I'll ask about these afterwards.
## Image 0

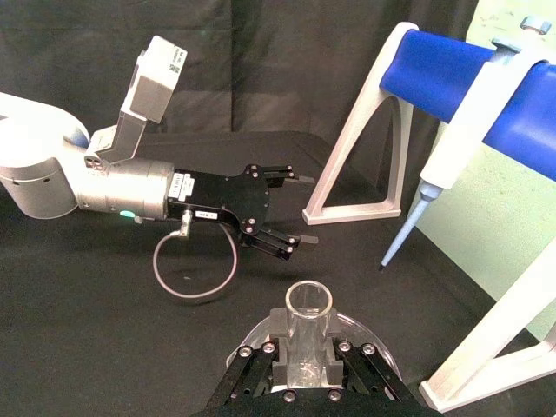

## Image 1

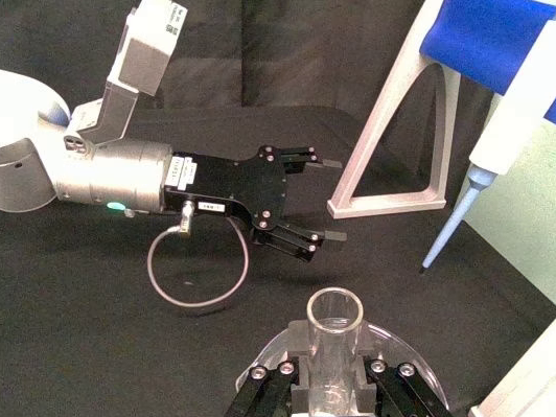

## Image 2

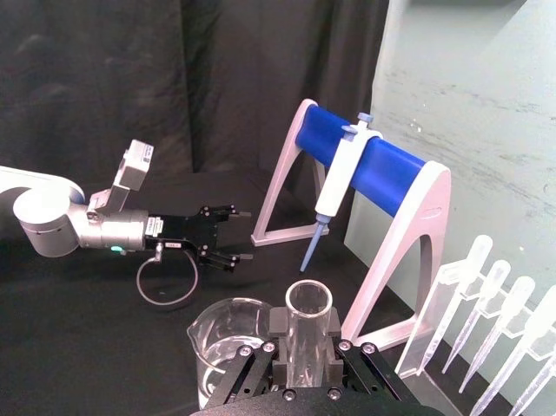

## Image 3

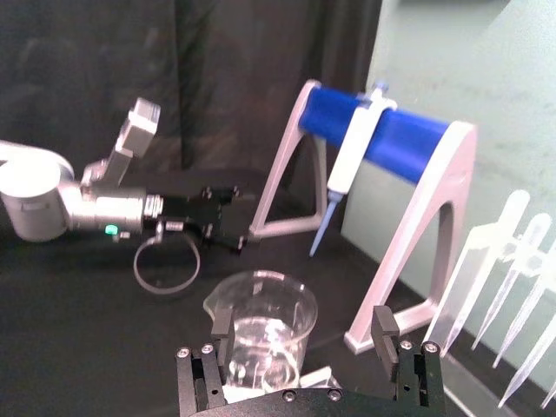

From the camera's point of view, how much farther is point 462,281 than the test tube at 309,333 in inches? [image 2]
7.8 inches.
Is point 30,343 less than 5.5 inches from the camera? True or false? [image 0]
False.
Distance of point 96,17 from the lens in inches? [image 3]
25.8 inches.
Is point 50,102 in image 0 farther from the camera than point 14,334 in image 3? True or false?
True.
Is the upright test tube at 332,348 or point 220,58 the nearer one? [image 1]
The upright test tube at 332,348.
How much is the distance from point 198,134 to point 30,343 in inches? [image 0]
20.6 inches.
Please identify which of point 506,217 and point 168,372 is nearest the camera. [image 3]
Point 506,217.
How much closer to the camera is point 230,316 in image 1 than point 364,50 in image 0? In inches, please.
12.8 inches.
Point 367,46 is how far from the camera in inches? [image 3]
30.9 inches.
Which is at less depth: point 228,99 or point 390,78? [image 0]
Point 390,78.
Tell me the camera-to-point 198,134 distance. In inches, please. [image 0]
29.3 inches.
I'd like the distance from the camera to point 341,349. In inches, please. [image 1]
5.4 inches.
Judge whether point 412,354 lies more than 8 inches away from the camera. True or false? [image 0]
True.
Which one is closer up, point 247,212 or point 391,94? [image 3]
Point 247,212.
